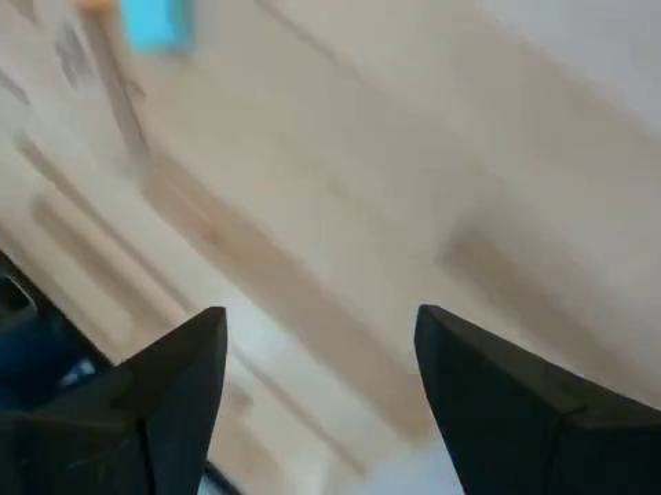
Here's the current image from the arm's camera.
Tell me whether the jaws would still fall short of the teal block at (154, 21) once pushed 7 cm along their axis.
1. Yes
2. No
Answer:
1.
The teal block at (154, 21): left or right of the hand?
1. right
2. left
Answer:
2.
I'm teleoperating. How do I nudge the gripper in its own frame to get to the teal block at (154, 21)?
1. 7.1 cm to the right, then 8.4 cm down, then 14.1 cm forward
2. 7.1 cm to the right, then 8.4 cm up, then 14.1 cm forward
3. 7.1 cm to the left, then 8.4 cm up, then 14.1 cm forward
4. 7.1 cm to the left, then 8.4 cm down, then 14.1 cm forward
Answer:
3.
